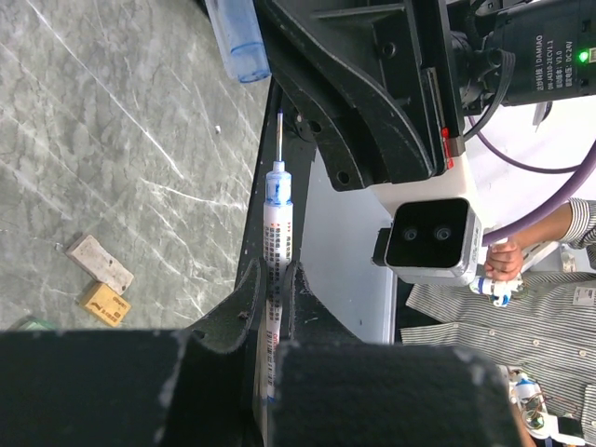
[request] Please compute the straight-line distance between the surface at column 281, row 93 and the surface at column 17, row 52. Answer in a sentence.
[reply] The straight-line distance between the surface at column 281, row 93 and the surface at column 17, row 52 is 33.7 centimetres.
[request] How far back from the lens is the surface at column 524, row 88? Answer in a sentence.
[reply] In camera coordinates, the surface at column 524, row 88 has a depth of 20.9 centimetres.
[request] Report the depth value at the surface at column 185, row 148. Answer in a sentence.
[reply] The surface at column 185, row 148 appears at a camera distance of 38.0 centimetres.
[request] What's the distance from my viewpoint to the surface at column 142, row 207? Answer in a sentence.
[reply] Along the camera's viewing axis, the surface at column 142, row 207 is 33.5 centimetres out.
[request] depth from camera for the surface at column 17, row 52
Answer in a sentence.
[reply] The camera is separated from the surface at column 17, row 52 by 25.7 centimetres.
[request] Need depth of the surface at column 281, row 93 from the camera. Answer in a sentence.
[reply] The surface at column 281, row 93 appears at a camera distance of 53.5 centimetres.
